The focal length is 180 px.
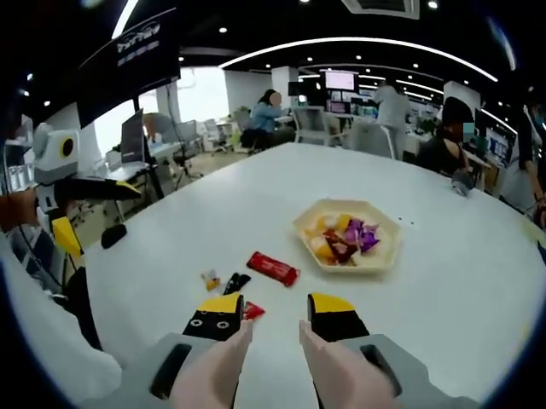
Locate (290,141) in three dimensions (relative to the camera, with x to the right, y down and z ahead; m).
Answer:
(0.200, -0.966, 2.366)

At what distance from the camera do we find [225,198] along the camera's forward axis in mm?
502

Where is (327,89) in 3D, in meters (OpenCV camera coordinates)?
(0.771, -1.825, 2.202)

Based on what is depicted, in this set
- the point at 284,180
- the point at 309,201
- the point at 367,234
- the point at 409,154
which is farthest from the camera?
the point at 409,154

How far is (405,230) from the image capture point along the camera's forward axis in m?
0.328

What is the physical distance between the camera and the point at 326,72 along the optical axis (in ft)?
6.629

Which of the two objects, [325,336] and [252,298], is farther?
[252,298]

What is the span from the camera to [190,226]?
401 mm

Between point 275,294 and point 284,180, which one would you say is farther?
point 284,180

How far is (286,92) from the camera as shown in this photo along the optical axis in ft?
16.972

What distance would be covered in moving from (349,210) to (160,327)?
0.429m

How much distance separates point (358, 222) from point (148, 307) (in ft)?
1.373

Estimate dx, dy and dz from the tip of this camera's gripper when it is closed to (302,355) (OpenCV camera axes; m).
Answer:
(0.020, 0.116, 0.033)

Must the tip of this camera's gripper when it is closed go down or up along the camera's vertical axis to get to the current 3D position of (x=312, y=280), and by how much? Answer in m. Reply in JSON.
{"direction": "down", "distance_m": 0.052}

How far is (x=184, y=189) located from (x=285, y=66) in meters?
6.393

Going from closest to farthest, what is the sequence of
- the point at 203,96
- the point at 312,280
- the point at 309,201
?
the point at 312,280 → the point at 309,201 → the point at 203,96

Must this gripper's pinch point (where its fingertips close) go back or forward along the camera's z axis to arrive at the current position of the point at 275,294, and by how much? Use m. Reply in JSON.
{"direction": "forward", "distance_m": 0.115}

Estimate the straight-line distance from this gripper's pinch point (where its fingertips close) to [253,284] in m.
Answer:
0.152

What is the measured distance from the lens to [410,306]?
185 mm

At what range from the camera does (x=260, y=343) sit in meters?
0.178

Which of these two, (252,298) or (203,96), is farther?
(203,96)

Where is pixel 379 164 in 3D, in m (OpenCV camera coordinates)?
(0.466, -0.212, 0.703)

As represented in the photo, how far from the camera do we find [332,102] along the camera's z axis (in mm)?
2356

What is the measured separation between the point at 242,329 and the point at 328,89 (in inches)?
115.85

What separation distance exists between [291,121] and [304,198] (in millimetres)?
3702

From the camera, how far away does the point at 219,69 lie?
161.68 inches

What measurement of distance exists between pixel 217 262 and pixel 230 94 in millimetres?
6023
